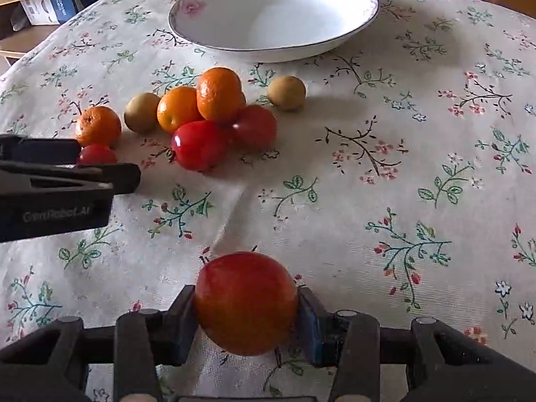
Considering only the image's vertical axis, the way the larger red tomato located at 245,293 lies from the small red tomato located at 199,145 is down.
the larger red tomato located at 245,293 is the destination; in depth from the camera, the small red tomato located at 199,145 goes closer
